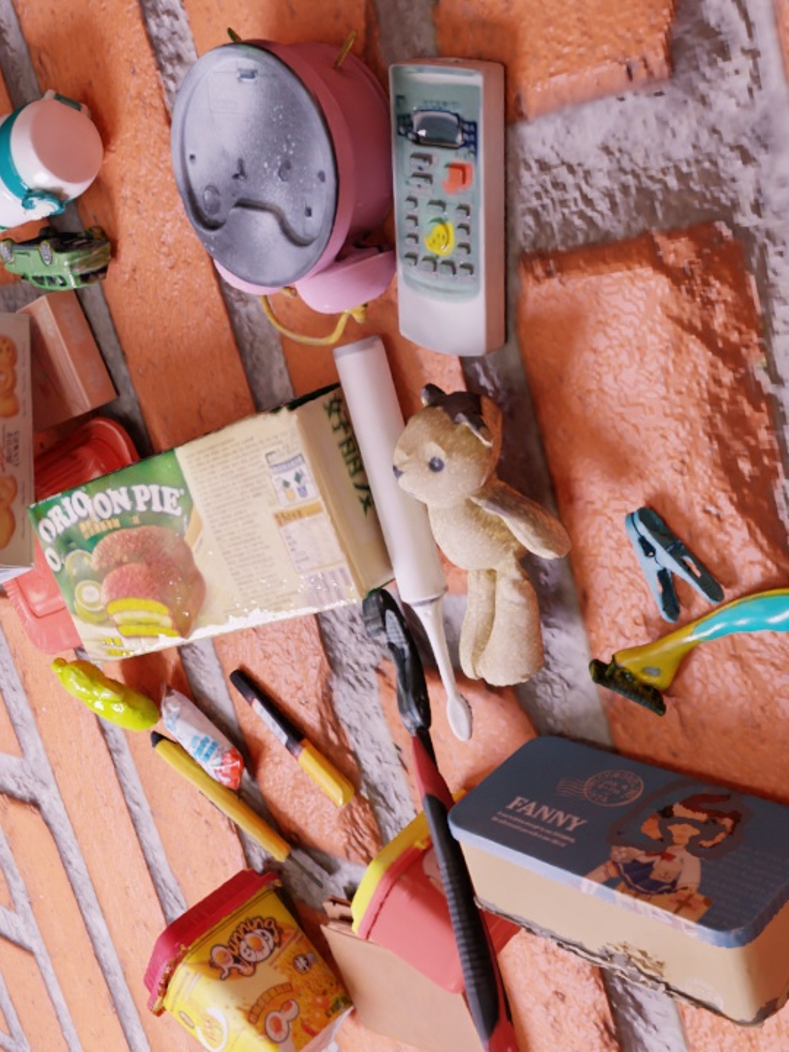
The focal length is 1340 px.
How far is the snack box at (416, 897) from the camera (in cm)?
76.6
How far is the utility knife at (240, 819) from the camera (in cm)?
98.4
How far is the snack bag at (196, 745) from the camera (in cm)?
98.2
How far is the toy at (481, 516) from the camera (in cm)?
66.0
